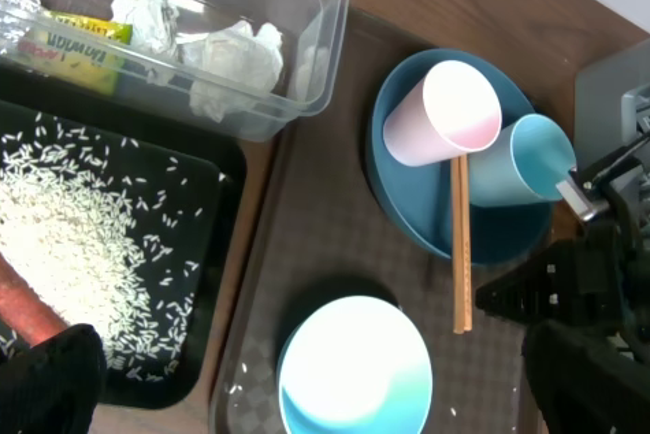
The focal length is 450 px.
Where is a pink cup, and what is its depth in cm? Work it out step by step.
Location: (442, 125)
Edges: (406, 165), (486, 79)
Size in the image = √((486 − 406)² + (165 − 79)²) = 117 px
Actual size ≈ 9.8 cm
Distance from the camera = focal length × actual size / size in the image = 450 × 9.8 / 117 = 37.7 cm
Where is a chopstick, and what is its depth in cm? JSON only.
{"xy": [461, 248], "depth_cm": 36.5}
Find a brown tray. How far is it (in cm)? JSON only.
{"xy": [333, 251], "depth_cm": 37.8}
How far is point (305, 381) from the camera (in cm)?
33.9
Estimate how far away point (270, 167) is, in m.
0.375
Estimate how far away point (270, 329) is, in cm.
34.3
